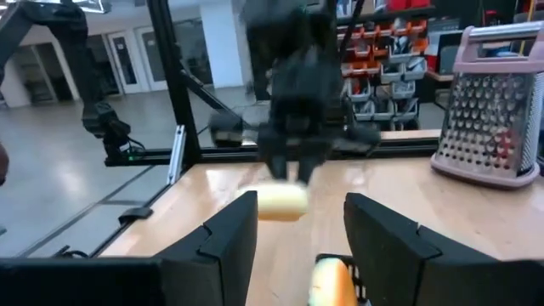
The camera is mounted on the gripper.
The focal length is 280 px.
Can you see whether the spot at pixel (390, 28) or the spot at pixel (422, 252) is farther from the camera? spot at pixel (390, 28)
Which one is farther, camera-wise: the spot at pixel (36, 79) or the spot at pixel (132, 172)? spot at pixel (36, 79)
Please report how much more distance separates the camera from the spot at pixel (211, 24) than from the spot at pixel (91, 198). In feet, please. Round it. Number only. 9
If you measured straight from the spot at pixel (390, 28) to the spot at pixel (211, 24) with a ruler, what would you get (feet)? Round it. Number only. 13
